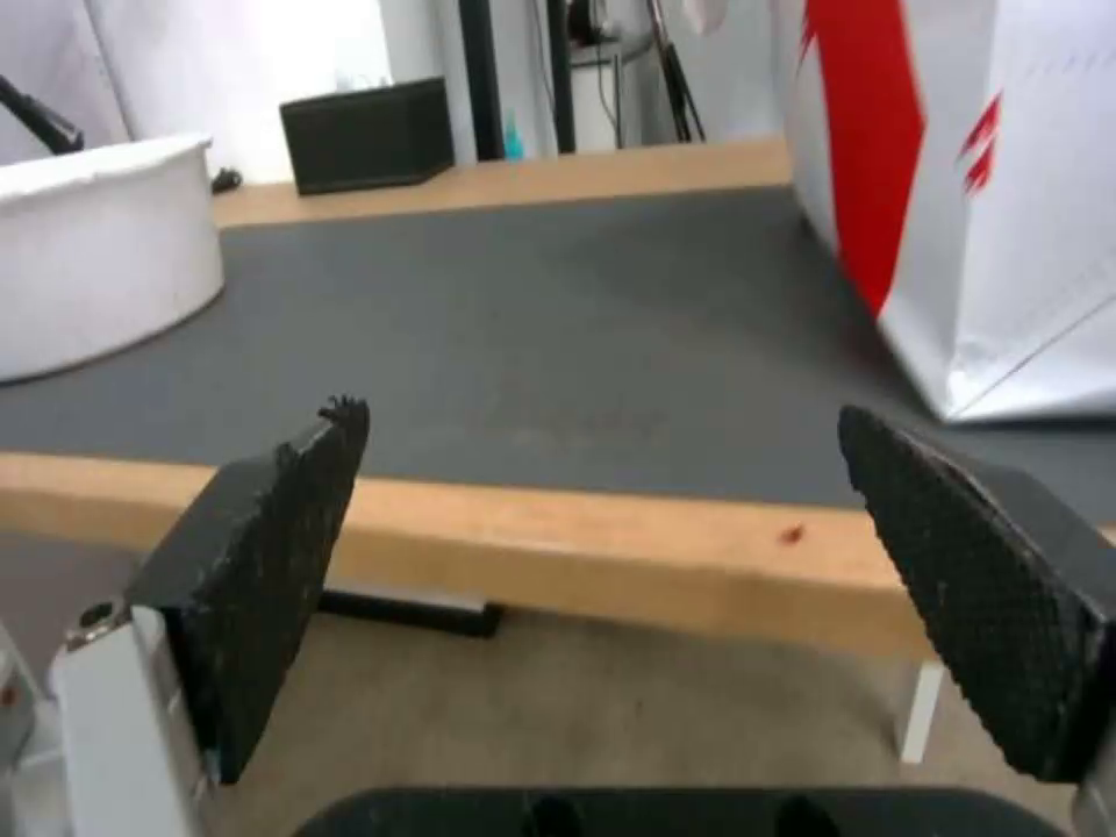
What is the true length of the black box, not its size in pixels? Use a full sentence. Judging from the image, the black box is about 8.8 inches long.
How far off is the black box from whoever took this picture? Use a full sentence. The camera's distance to the black box comes out to 30.0 inches.
